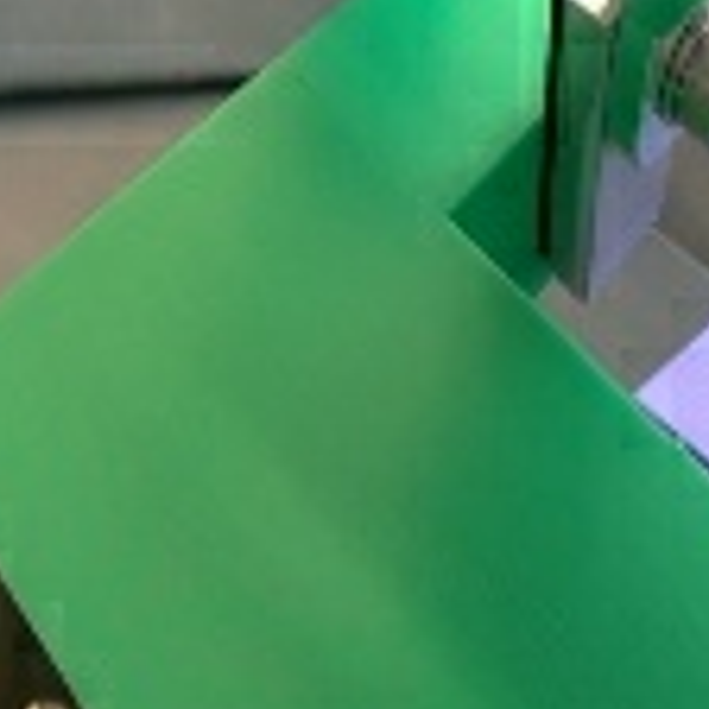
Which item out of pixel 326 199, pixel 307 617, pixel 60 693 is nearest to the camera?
pixel 307 617

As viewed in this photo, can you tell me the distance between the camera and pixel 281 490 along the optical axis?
101 millimetres

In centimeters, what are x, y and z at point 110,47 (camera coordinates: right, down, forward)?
(-9.6, -9.2, 40.4)

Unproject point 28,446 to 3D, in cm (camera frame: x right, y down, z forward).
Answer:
(-3.4, 0.7, 10.7)

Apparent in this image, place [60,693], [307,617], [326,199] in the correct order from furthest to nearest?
1. [60,693]
2. [326,199]
3. [307,617]

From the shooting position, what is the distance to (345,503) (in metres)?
0.10

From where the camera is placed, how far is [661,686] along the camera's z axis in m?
0.09

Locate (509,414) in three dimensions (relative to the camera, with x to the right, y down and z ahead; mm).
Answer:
(16, 5, 103)

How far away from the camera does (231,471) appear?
10.3 centimetres

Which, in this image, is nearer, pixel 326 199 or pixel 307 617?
pixel 307 617

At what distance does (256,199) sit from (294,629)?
4.1 centimetres

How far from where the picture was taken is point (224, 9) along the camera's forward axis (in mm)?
459

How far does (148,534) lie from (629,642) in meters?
0.05

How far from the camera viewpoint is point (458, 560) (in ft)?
0.32

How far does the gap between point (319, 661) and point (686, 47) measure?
0.07 metres

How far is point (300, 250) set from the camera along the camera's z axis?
114mm

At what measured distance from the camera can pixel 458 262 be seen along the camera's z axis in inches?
4.39

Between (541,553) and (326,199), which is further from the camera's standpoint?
(326,199)

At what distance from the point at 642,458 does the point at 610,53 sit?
0.04m

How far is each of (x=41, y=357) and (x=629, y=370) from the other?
0.34 meters

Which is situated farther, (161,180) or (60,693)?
(60,693)

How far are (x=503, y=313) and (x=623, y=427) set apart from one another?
1.7 centimetres

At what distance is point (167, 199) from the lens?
4.71 inches
